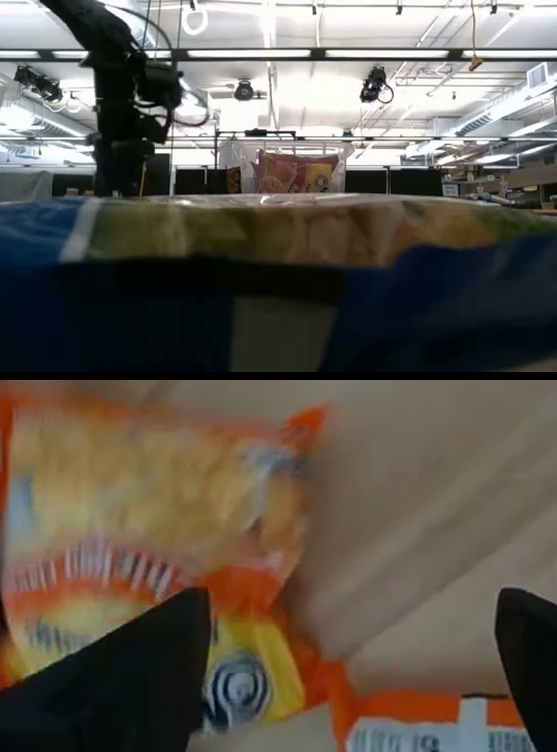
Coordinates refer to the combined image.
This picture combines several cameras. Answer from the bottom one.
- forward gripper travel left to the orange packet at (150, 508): 2.5 inches
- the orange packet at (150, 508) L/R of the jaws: left
